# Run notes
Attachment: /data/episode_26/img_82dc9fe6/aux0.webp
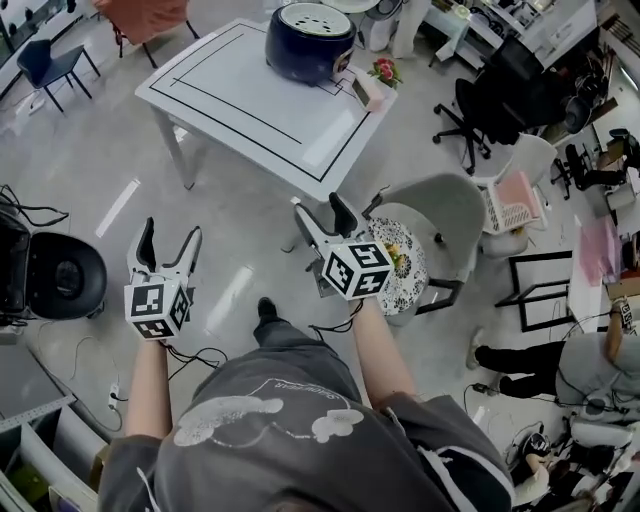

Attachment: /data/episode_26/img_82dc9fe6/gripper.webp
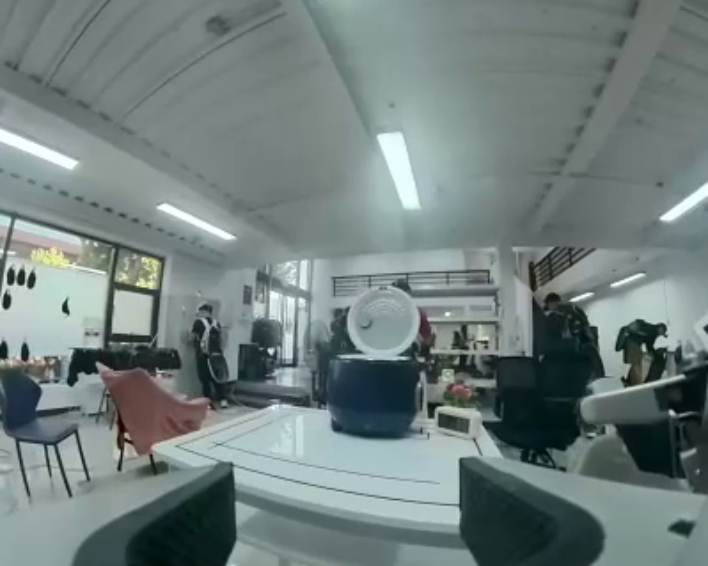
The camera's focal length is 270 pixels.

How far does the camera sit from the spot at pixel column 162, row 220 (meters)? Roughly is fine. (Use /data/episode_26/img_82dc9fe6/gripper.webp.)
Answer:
Somewhere near 3.7 m.
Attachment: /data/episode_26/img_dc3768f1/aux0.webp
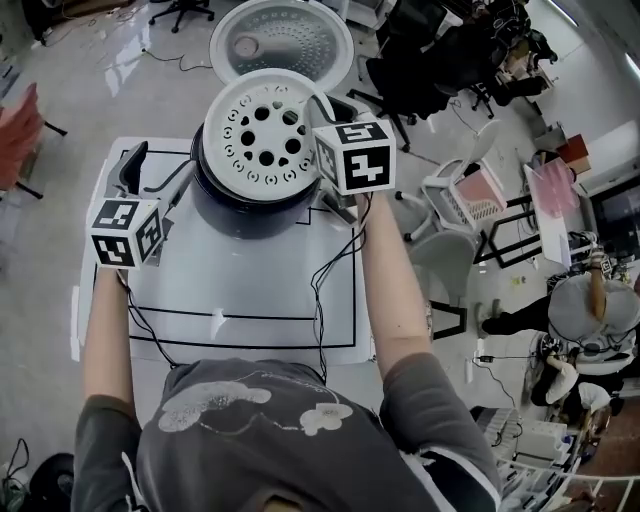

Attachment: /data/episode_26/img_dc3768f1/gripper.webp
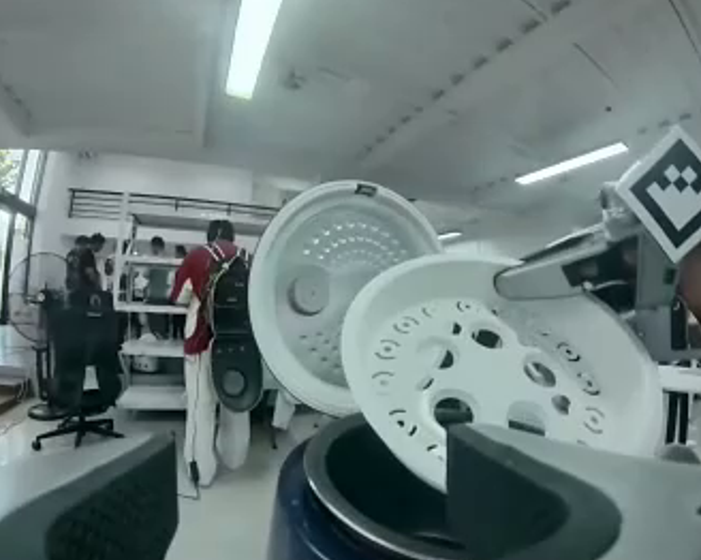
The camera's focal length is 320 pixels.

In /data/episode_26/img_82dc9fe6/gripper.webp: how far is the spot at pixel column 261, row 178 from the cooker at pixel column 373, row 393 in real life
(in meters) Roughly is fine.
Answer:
~2.9 m
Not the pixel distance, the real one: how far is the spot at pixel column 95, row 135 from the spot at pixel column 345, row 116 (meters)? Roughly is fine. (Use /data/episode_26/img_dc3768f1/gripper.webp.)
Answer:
~2.6 m
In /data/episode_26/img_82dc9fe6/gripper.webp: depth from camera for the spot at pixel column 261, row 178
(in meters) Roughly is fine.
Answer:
It's roughly 3.0 m from the lens.
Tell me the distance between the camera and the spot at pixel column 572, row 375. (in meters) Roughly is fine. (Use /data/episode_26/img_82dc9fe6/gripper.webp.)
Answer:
About 1.6 m.
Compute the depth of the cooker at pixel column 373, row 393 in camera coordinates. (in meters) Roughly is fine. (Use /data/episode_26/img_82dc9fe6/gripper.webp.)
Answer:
Approximately 0.7 m.
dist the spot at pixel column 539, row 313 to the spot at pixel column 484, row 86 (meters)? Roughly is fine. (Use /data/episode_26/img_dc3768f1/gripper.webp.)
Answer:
approx 2.8 m
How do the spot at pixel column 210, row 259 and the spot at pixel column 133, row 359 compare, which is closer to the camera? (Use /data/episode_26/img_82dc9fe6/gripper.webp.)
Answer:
The closer one is the spot at pixel column 133, row 359.
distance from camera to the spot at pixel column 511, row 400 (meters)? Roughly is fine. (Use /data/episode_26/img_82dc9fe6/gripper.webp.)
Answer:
1.9 m.
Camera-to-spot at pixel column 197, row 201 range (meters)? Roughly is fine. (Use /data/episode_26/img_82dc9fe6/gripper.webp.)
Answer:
About 3.0 m.
